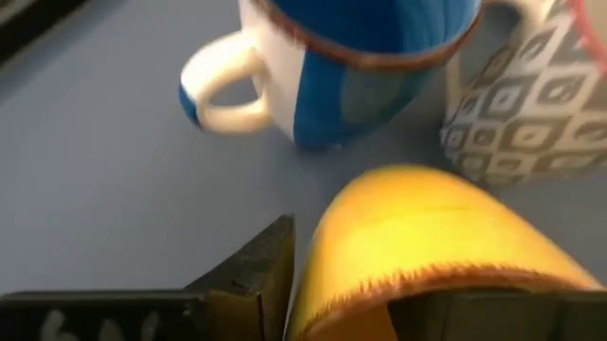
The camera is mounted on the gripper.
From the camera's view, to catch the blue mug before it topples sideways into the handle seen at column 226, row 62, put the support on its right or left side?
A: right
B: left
B: left
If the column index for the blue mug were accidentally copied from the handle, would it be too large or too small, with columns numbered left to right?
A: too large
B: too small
B: too small
